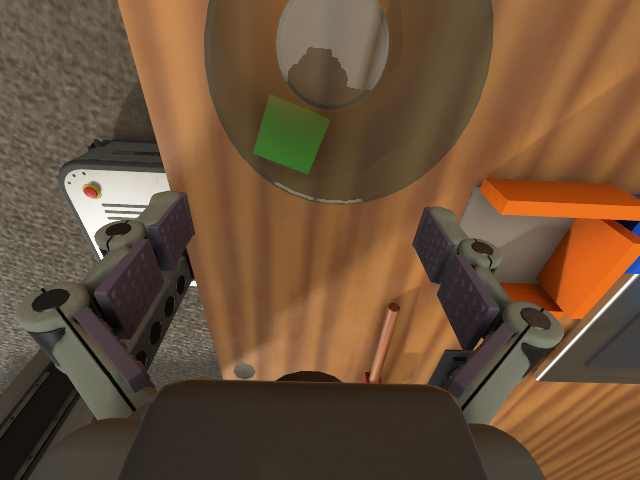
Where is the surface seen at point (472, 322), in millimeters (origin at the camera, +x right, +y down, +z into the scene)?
(49, 27, 96)

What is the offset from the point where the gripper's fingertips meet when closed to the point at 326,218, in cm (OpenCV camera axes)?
(1.2, -1.0, 13.2)

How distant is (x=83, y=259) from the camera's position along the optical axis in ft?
4.216

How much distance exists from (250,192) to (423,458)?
0.248m

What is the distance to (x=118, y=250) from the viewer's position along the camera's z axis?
96 millimetres

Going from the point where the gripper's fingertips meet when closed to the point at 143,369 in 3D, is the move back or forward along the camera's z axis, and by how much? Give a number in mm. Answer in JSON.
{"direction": "back", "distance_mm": 71}

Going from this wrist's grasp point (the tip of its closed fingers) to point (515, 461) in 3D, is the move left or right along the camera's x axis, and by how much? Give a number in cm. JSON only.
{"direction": "right", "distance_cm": 3.5}

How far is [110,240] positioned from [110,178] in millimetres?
865

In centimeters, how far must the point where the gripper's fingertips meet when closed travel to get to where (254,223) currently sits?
14.6

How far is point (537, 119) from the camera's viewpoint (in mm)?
220

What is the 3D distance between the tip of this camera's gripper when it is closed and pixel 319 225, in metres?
0.137

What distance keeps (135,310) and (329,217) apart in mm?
193

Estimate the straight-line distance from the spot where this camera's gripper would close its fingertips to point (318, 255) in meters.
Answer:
0.161

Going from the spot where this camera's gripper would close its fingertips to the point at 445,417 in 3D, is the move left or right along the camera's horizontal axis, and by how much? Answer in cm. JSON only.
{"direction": "right", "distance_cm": 1.8}

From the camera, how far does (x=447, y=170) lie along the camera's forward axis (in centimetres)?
24.4

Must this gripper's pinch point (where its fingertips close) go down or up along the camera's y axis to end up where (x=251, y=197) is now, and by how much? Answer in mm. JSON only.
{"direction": "up", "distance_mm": 27}

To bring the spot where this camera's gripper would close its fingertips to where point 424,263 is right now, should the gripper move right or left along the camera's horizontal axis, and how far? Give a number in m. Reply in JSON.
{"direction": "right", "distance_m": 0.053}

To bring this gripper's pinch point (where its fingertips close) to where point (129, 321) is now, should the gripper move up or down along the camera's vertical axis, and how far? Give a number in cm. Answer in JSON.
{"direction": "down", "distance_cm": 3.5}

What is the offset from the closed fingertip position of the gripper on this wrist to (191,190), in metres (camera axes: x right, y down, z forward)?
(-0.105, -0.033, 0.115)

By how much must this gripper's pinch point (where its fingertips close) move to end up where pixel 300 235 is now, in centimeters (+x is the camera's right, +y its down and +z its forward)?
(-1.3, 0.6, 14.4)
